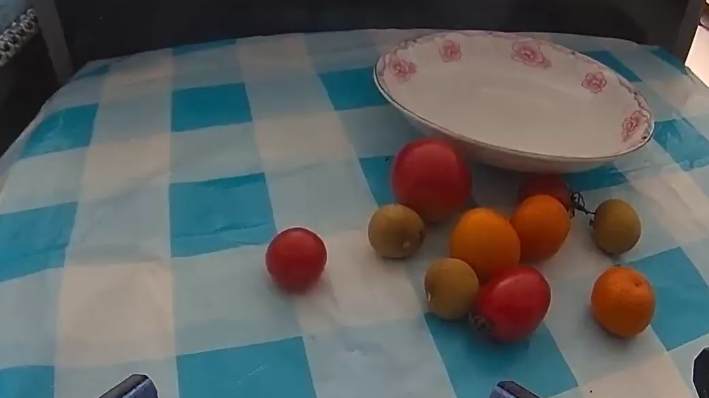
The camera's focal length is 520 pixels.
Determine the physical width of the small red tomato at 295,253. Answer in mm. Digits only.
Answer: 27
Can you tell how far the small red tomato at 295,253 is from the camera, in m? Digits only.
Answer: 0.224
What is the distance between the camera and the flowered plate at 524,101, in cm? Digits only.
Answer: 32.9
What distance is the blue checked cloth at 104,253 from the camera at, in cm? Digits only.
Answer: 24.7
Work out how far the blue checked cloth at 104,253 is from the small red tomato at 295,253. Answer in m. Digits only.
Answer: 0.103
